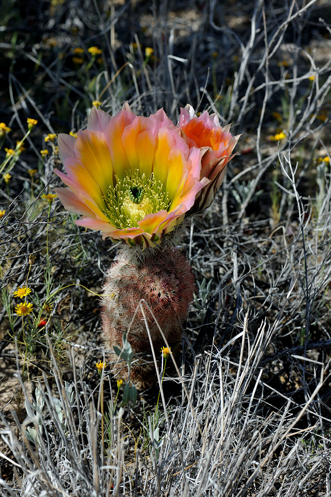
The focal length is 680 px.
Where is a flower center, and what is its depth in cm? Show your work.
Position in the image: (134, 199)
Edge pixels: (104, 213), (163, 186)
Size in the image = √((163 − 104)² + (213 − 186)²) = 65 px
Real size ≈ 3.6 cm
Distance from the camera = focal length × real size / size in the image = 680 × 3.6 / 65 = 37.7 cm
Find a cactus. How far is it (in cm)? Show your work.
Position in the image: (154, 296)
Edge pixels: (131, 380), (158, 248)
Size in the image = √((158 − 131)² + (380 − 248)²) = 135 px
Real size ≈ 7.4 cm
Distance from the camera = focal length × real size / size in the image = 680 × 7.4 / 135 = 37.3 cm
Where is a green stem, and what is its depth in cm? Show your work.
Position in the image: (161, 383)
Edge pixels: (155, 413), (166, 357)
Size in the image = √((166 − 155)² + (413 − 357)²) = 57 px
Real size ≈ 3.1 cm
Distance from the camera = focal length × real size / size in the image = 680 × 3.1 / 57 = 37.0 cm
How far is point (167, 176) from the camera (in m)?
0.38
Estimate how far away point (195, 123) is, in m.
0.36
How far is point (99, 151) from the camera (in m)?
0.37
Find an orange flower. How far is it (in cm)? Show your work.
Position in the image: (210, 149)
Edge pixels: (203, 112), (211, 202)
Size in the image = √((211 − 203)² + (202 − 112)²) = 90 px
Real size ≈ 4.8 cm
Distance from the camera = focal length × real size / size in the image = 680 × 4.8 / 90 = 36.3 cm
